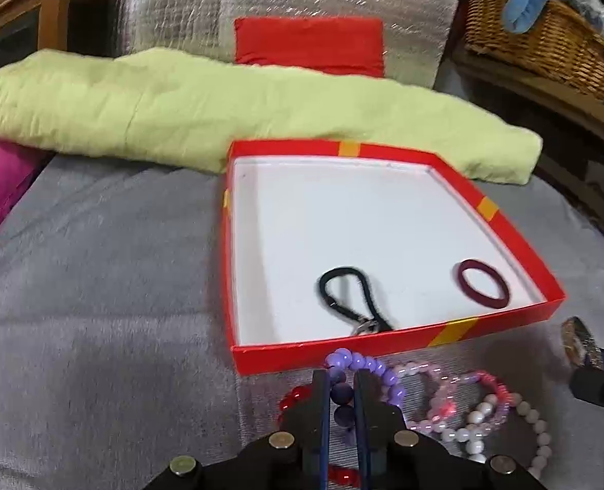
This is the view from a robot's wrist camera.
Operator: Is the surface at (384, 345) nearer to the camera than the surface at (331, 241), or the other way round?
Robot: the surface at (384, 345)
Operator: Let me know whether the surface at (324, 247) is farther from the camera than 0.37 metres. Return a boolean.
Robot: false
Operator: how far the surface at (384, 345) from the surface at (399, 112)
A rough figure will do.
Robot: roughly 0.38 metres
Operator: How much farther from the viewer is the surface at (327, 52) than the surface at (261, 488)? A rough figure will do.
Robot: roughly 0.68 metres
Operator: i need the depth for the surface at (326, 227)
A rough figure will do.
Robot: roughly 0.27 metres
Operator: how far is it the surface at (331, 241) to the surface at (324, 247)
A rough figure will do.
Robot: roughly 0.01 metres
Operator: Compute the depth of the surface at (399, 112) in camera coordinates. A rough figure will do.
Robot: roughly 0.43 metres
